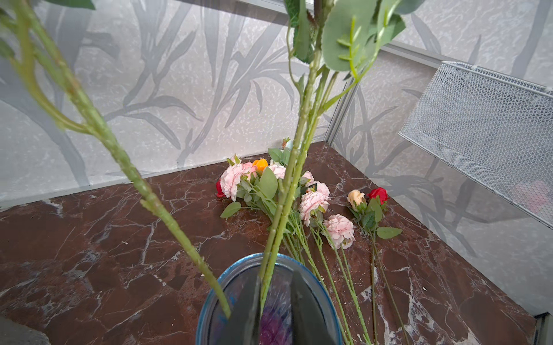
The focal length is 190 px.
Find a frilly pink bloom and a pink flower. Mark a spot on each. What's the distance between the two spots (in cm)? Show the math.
Frilly pink bloom: pixel (338, 225), depth ≈ 43.9 cm
Pink flower: pixel (231, 176), depth ≈ 41.4 cm
Offset across the image ≈ 25.9 cm
Depth offset = 43.9 − 41.4 = 2.5 cm
Distance = √(offset across the image² + depth offset²) = √(25.9² + 2.5²) = 26.0 cm
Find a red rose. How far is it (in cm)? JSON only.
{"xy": [379, 192], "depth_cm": 57.5}
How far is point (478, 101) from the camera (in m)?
0.47
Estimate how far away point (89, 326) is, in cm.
27.4
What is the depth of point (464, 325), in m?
0.39
